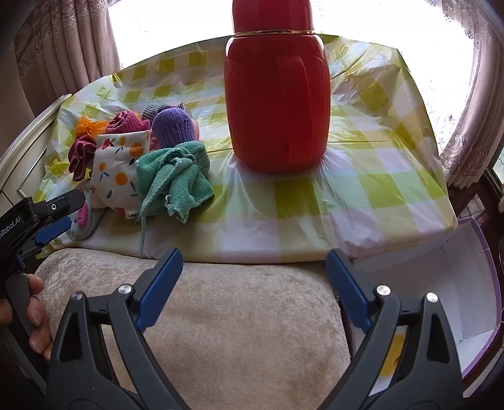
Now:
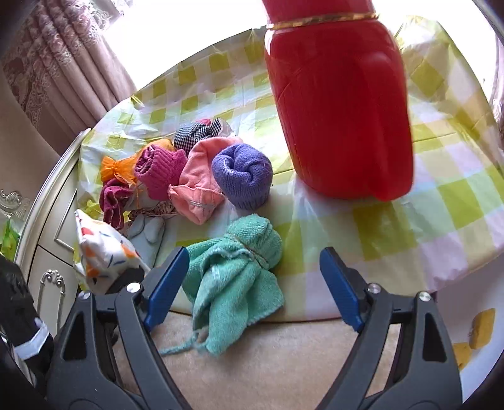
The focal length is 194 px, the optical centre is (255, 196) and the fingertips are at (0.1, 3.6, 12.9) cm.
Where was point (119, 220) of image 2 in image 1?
[81, 171]
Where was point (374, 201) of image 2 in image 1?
[294, 176]
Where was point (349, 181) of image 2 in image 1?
[270, 153]
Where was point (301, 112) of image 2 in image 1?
[238, 96]
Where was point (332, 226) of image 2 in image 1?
[253, 190]
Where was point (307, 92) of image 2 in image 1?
[244, 82]
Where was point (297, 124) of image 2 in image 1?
[235, 104]
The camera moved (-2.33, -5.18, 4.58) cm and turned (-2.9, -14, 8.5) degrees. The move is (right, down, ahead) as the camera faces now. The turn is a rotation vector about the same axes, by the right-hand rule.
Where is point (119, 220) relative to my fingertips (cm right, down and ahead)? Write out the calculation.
Same point in image 1: (81, 171)
Lens distortion: too large to triangulate
Depth: about 24.3 cm
Right of the camera: about -20.9 cm
Down from the camera: about 3.7 cm
From the fingertips = (right, down, depth) - fingertips = (-20.9, 3.7, 24.3) - (0.1, 3.6, 12.9) = (-21.0, 0.1, 11.4) cm
Is that point where the fingertips would close? no
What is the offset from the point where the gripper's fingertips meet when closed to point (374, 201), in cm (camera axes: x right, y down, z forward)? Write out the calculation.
Same point in image 1: (294, 176)
Lens distortion: significant, but it mostly cancels in the depth
Without the rotation = (294, 176) rotated by (2.9, 14, -8.5) degrees = (343, 154)
Parallax in y = 154 - 201 = -47 px
Pixels from centre = 154 - 196 = -42 px
Depth = (focal length * move down - pixels from centre * move ahead) / parallax = (194 * (-5.18) - (-42) * 4.58) / (-47) = (-1004.92 - (-192.36)) / (-47) = -812.56 / (-47) = 17.3 cm
Right of the camera: about 12.4 cm
Down from the camera: about 0.5 cm
From the fingertips = (right, down, depth) - fingertips = (12.4, 0.5, 17.3) - (0.1, 3.6, 12.9) = (12.3, -3.1, 4.4) cm
Is that point where the fingertips would close? no
